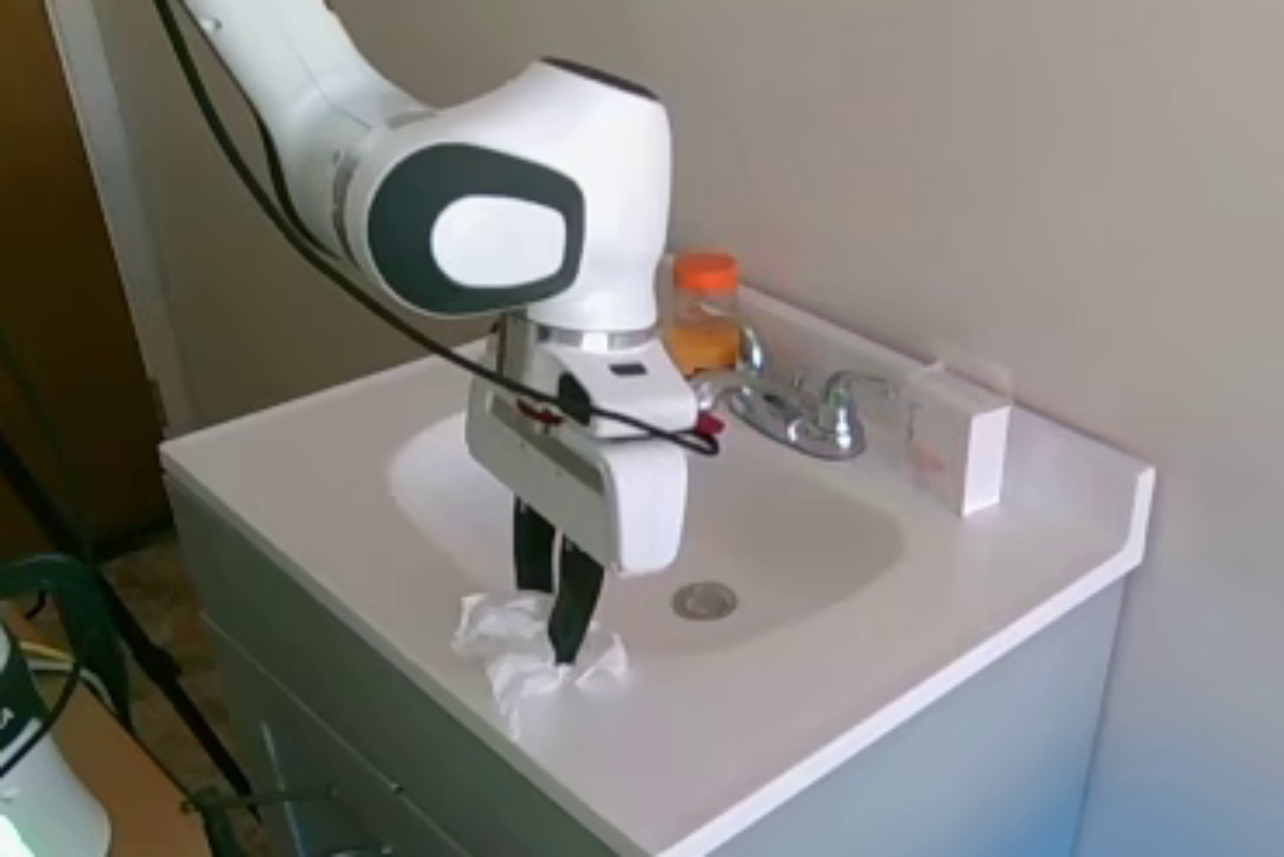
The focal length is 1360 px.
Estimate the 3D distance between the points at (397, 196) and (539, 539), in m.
0.26
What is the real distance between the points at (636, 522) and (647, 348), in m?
0.10
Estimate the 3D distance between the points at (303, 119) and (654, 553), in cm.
29.0
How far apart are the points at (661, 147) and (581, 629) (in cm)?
29.1
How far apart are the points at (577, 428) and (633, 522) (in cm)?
6.0
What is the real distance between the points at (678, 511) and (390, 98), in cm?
26.2
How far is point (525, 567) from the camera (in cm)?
85.5
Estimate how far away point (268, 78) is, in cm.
69.3
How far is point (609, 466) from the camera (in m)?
0.73
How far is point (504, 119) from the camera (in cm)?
67.6
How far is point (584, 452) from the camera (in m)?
0.77
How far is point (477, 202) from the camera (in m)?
0.66
